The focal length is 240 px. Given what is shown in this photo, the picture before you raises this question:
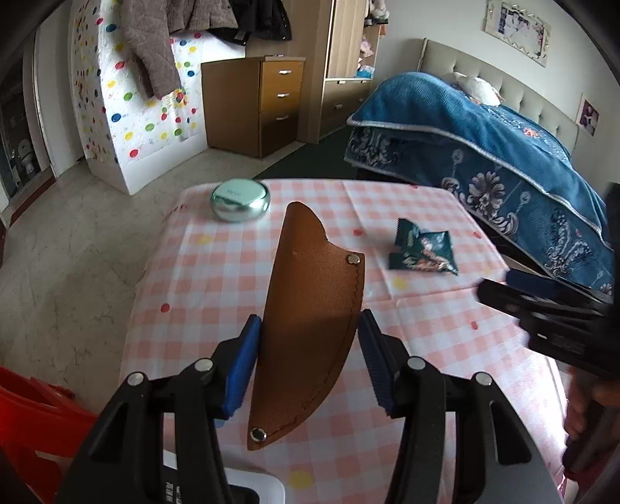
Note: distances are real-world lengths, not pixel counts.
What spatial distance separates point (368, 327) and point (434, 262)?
0.155 meters

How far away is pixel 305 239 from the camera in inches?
5.26

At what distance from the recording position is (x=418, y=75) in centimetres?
33.6

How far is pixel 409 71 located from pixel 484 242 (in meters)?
2.288

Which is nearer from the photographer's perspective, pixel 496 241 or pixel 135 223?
pixel 496 241

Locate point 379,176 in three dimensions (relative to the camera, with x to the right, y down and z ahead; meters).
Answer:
(0.163, -0.198, 0.509)

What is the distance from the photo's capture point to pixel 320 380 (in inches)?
3.71

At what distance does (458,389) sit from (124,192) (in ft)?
4.829

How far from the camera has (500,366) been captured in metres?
0.153

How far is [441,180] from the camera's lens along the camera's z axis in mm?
441

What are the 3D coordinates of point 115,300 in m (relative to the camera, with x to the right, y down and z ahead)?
(-0.649, 0.129, 0.600)

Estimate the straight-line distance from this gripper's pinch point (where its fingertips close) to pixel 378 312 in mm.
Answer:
81

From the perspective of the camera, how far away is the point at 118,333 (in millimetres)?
531

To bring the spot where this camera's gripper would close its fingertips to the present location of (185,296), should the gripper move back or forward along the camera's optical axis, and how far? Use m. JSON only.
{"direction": "forward", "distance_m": 0.050}

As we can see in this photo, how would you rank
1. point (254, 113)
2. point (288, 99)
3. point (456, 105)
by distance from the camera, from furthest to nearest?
point (288, 99), point (254, 113), point (456, 105)

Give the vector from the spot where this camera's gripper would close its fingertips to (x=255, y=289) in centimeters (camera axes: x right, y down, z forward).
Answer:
(-4.4, -1.3, 6.2)

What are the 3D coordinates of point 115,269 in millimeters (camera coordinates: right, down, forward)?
(-725, 27, 679)

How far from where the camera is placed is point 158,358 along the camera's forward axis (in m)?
0.142

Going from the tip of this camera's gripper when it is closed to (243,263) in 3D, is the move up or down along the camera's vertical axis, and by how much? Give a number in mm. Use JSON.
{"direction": "up", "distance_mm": 34}

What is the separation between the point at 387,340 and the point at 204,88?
1.522 meters

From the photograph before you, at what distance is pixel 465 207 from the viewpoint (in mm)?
448

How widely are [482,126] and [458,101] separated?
6.5cm

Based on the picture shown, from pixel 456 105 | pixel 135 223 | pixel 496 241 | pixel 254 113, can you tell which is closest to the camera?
pixel 456 105

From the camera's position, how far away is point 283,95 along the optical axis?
1.068 m

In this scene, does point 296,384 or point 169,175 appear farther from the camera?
point 169,175

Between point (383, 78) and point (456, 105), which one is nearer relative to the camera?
point (456, 105)

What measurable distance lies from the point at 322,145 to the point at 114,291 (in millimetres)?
1390
